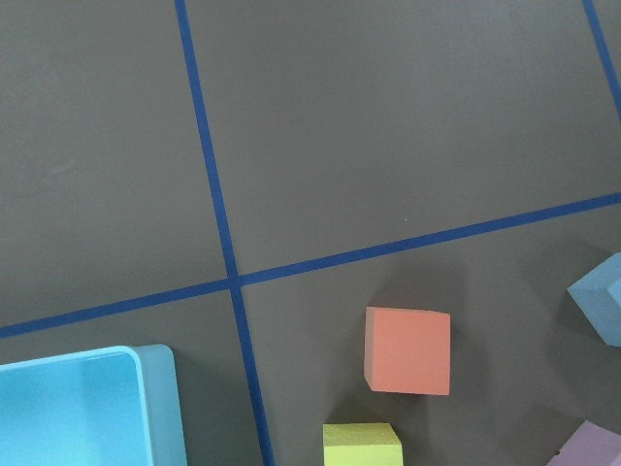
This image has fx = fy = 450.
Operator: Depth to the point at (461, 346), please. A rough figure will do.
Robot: Maybe 41 centimetres.
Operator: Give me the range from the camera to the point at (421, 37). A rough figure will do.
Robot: 44 centimetres.
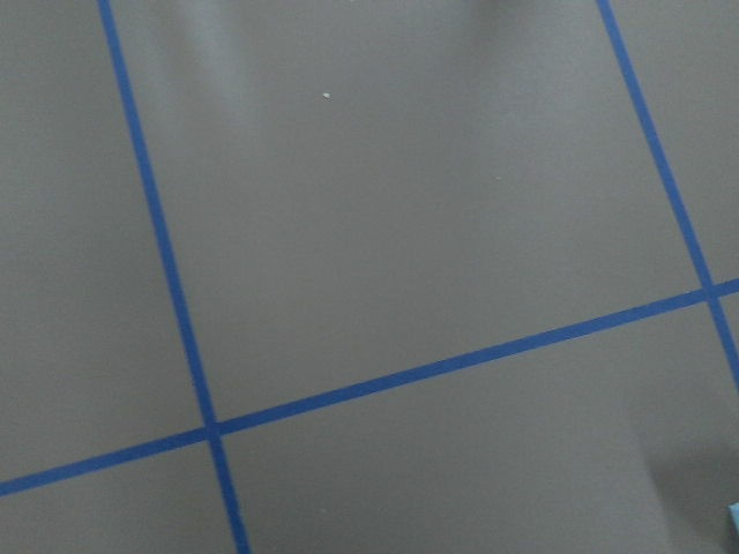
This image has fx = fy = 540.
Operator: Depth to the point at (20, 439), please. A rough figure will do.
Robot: Maybe 41 centimetres.
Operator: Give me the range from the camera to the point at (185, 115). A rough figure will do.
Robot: 44 centimetres.
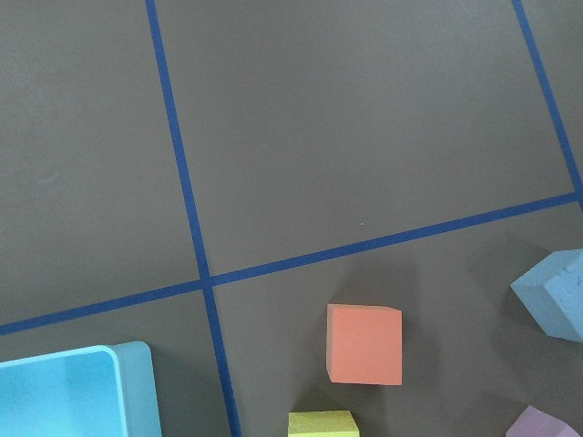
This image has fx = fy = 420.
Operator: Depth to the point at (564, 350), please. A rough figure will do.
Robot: Maybe 42 centimetres.
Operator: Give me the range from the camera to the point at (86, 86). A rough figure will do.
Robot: 45 centimetres.
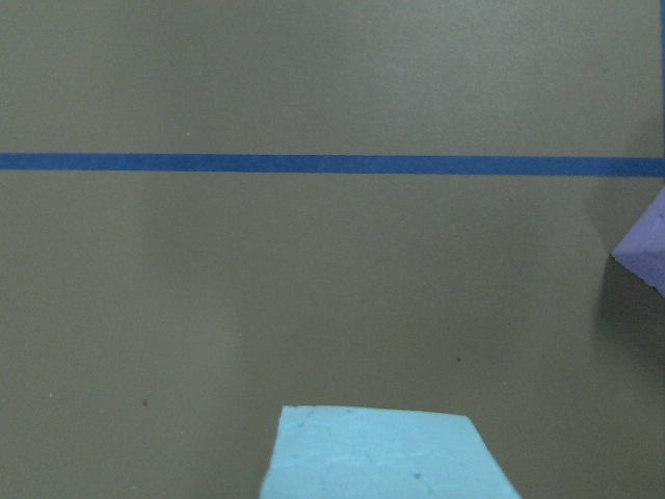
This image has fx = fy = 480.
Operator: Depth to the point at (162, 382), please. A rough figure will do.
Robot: Maybe 27 centimetres.
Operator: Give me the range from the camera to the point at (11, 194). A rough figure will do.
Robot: 28 centimetres.
